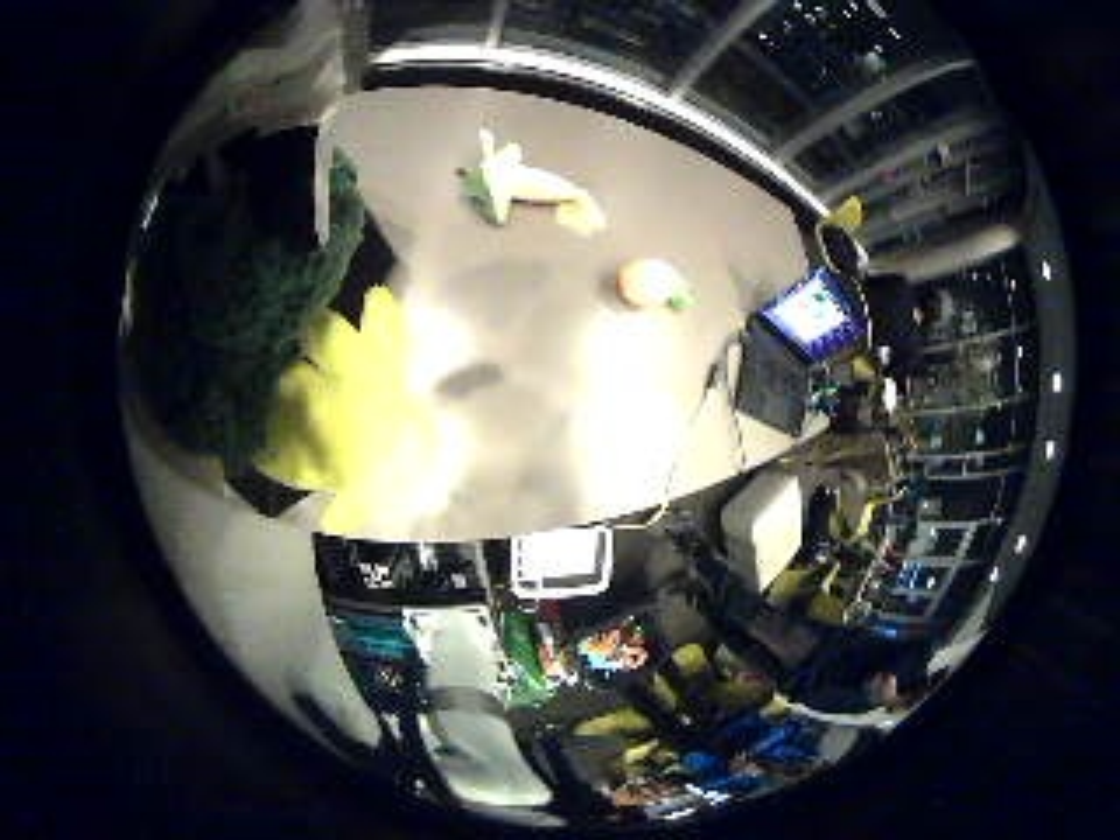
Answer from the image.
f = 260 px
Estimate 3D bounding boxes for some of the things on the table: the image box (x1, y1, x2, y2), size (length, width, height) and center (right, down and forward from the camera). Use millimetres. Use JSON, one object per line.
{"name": "banana plush toy", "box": [466, 130, 606, 234], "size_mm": [276, 163, 58], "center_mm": [-66, -367, 337]}
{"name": "orange peach toy", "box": [616, 259, 693, 312], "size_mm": [192, 76, 83], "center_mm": [190, -237, 406]}

